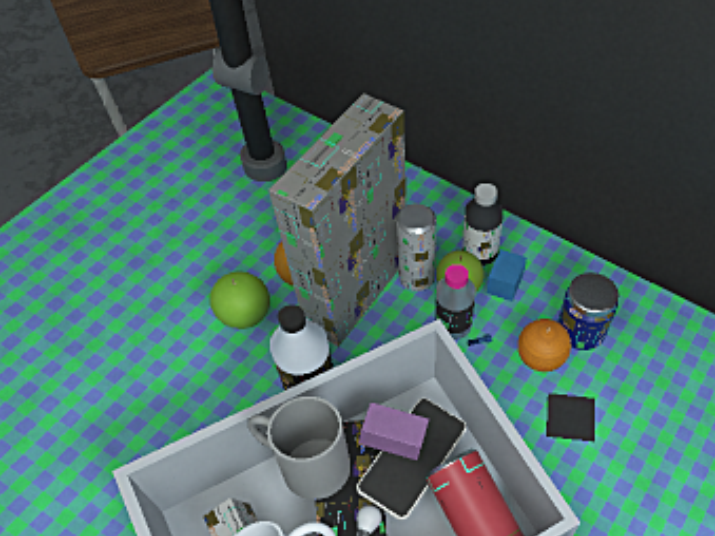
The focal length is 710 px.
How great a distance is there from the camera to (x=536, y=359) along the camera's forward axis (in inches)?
35.89

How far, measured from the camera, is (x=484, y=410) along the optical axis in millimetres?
815

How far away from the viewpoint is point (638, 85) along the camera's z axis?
0.996 meters

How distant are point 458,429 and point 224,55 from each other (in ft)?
1.967

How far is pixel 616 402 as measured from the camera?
2.997 ft

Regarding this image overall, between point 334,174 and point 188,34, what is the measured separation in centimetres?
147.4

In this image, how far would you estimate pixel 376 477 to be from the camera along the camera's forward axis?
79.7 centimetres

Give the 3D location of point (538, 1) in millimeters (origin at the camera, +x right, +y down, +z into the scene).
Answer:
(255, -370, 1020)

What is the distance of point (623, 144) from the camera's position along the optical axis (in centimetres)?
107.7

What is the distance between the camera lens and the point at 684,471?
84.3 cm

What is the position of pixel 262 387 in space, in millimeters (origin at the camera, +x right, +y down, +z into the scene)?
(-125, 160, 974)

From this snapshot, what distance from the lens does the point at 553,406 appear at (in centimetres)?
91.6

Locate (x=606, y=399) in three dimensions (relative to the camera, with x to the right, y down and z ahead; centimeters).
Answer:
(33.6, 17.6, 91.7)

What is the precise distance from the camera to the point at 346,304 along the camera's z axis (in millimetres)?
968
